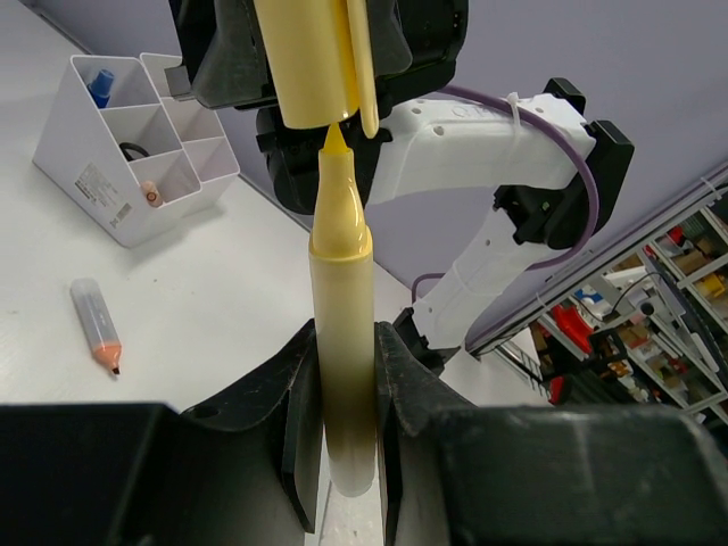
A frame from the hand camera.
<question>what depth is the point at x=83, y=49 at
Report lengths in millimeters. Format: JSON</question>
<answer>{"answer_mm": 703}</answer>
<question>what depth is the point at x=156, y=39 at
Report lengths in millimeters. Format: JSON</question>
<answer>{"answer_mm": 707}</answer>
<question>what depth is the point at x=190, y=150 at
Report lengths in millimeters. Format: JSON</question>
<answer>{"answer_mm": 566}</answer>
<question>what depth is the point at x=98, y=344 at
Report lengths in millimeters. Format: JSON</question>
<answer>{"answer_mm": 401}</answer>
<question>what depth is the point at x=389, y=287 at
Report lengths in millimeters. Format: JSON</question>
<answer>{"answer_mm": 867}</answer>
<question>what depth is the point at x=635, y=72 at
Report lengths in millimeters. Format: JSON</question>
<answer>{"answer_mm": 654}</answer>
